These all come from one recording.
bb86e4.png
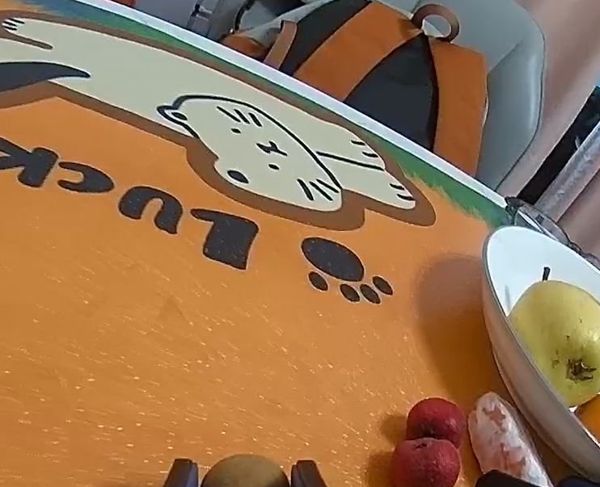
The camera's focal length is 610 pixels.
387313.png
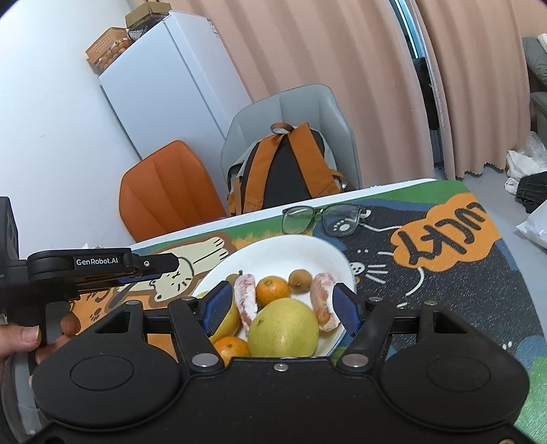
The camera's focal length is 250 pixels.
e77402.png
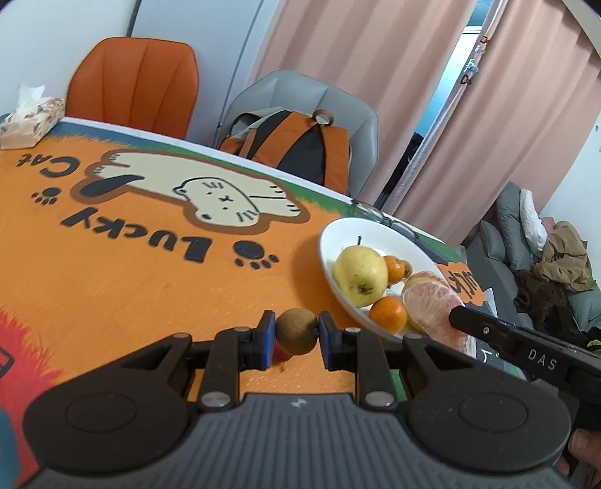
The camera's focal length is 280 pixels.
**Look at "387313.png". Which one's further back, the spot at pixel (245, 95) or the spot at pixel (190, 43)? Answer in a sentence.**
The more distant is the spot at pixel (245, 95).

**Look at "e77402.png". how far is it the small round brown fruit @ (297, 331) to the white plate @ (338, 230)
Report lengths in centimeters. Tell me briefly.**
23.3cm

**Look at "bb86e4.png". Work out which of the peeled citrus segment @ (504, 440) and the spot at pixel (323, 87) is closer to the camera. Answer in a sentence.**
The nearer one is the peeled citrus segment @ (504, 440).

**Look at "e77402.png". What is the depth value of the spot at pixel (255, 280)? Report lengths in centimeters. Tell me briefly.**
About 28.8cm.

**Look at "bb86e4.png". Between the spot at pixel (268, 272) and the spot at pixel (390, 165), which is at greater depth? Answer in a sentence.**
The spot at pixel (390, 165) is farther.

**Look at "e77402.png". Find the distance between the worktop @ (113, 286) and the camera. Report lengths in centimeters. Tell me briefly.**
21.2cm or so.

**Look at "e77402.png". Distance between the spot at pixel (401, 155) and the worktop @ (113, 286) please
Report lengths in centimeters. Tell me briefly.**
About 167.1cm, straight-line.

